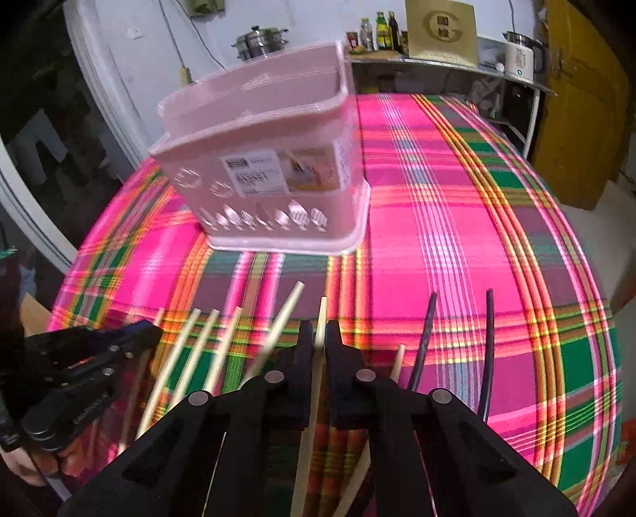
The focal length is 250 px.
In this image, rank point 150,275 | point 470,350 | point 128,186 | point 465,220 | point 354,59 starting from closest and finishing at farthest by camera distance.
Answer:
point 470,350 → point 465,220 → point 150,275 → point 128,186 → point 354,59

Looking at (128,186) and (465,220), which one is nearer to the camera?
(465,220)

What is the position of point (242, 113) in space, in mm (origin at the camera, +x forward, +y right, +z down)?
(143, -52, -109)

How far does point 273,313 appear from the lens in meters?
0.164

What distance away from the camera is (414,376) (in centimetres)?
12.0

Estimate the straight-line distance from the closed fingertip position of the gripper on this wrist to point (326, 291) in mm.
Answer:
41

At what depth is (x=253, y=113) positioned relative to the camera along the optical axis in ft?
0.468

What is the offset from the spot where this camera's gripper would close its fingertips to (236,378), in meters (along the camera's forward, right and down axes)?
(0.012, -0.053, 0.035)

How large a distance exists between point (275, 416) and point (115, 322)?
238 mm

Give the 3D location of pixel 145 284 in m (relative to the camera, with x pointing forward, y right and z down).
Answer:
(0.211, -0.179, 0.018)

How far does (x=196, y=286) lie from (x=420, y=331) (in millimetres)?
177

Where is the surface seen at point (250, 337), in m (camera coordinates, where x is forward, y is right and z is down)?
(0.156, -0.044, 0.048)

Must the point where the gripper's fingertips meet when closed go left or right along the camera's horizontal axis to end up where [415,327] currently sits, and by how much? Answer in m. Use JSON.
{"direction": "right", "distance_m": 0.059}

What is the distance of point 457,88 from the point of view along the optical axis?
2.968ft

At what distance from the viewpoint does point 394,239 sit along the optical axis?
178mm

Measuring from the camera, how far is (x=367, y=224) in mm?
192

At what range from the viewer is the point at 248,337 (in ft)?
0.514

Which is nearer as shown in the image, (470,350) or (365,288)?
(470,350)

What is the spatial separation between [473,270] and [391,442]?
0.143 meters

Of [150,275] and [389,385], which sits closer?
[389,385]

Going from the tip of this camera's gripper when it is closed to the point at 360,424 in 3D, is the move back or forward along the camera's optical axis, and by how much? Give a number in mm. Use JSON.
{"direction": "back", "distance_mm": 65}

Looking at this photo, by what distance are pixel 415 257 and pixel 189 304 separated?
0.181 metres

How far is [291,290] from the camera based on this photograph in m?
0.171

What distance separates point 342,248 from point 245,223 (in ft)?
0.252

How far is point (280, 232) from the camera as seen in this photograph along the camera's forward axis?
0.597ft

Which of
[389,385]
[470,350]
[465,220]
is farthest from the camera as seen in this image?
[465,220]

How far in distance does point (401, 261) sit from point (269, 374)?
0.123 meters
